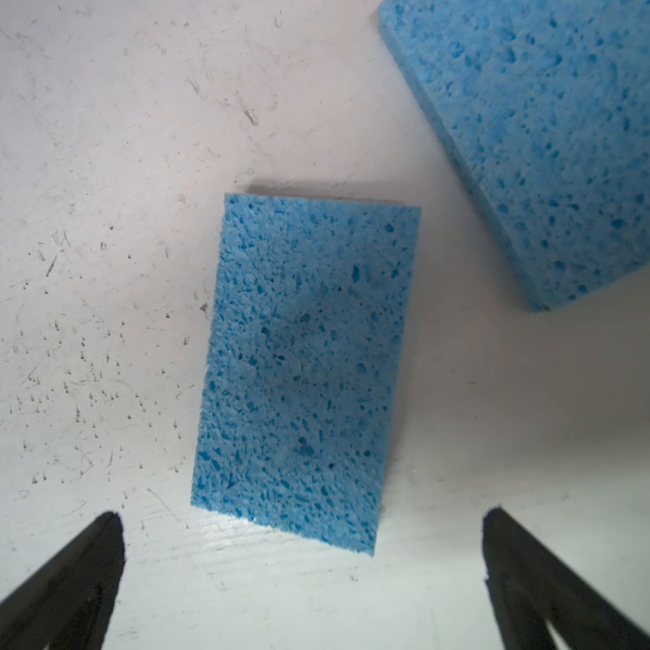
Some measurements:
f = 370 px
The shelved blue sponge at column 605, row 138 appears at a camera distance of 120 mm.
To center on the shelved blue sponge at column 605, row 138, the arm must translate right.
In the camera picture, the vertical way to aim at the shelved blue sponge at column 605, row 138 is up.
